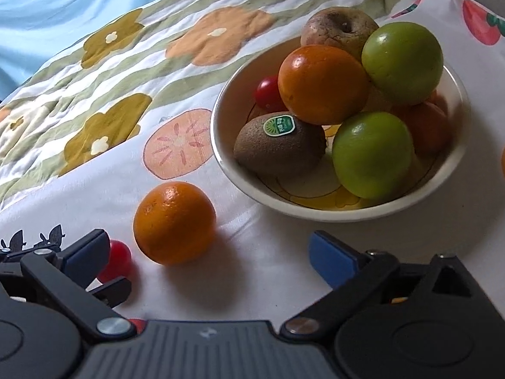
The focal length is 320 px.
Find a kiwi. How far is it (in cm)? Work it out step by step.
Location: (275, 143)
Opposite edges: (235, 141), (325, 146)
Size in the image = sqrt((325 - 235)^2 + (146 - 141)^2) = 90 px
Real size: about 6.3 cm
Depth = focal length * real size / size in the image = 320 * 6.3 / 90 = 22.4 cm
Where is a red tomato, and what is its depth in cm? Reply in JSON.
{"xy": [268, 98], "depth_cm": 26.0}
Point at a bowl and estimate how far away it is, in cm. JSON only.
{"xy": [314, 196], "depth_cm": 20.7}
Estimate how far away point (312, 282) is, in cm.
17.7
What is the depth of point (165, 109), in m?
0.652
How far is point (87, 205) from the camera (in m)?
0.298
